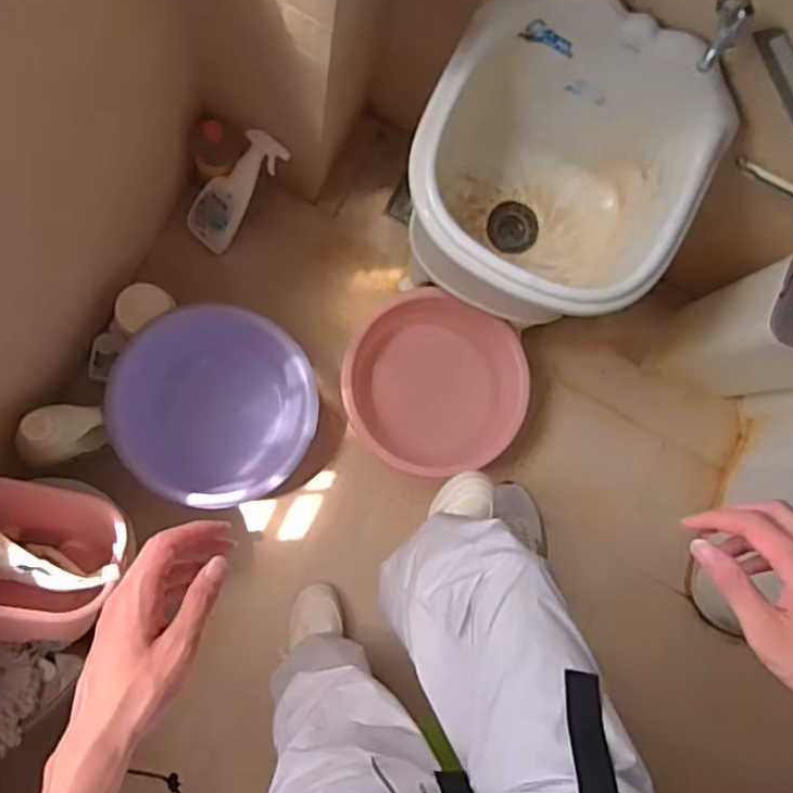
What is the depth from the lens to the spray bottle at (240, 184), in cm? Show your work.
Opposite edges: (272, 137), (199, 242)
Actual span across the view ≈ 24.7 cm
Span in pixels = √((272 - 199)² + (242 - 137)²) = 128 px
Focal length ≈ 680 px
Depth = focal length × actual span / span in pixels = 680 × 24.7 / 128 = 131.2 cm
